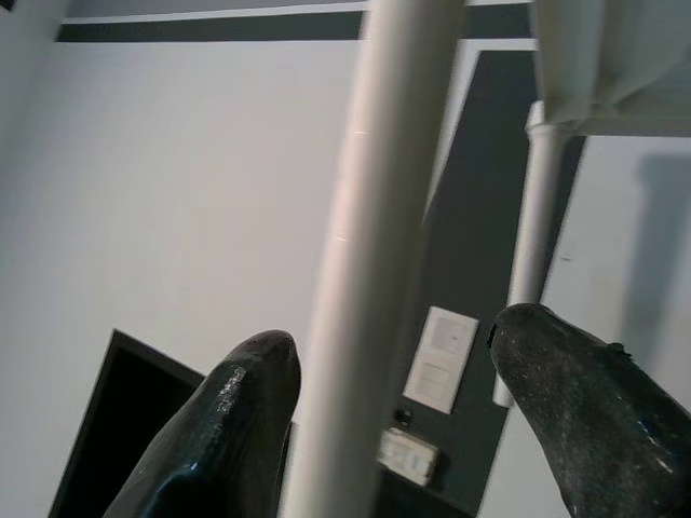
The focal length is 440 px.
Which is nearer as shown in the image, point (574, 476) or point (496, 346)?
point (574, 476)

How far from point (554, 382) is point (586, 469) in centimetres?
1.4

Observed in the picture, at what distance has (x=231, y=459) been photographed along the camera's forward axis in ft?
0.201

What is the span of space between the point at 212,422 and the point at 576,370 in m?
0.058

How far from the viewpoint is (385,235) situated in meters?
0.099

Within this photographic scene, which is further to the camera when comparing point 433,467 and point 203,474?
point 433,467

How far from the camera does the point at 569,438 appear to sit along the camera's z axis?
75 millimetres

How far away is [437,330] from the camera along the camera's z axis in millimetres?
692

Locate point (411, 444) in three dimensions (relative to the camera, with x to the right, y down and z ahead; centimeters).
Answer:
(9.5, 28.9, 68.3)

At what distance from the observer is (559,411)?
0.254 ft

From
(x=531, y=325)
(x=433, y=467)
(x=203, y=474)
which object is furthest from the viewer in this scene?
(x=433, y=467)

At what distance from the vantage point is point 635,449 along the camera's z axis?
60 mm

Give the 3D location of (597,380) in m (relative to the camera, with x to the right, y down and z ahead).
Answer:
(0.038, 0.019, 0.067)

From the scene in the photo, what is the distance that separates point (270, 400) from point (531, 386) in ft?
0.167

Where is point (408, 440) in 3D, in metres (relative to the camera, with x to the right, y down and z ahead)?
(0.091, 0.286, 0.686)

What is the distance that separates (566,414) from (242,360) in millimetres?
57

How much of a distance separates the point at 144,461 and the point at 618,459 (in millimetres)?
67

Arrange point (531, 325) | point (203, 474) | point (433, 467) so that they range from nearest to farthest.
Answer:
point (203, 474) < point (531, 325) < point (433, 467)

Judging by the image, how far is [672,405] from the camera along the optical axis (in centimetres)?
6.1

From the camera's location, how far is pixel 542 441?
0.084 m

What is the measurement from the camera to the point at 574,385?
0.237 ft

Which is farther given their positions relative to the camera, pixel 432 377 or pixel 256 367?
pixel 432 377
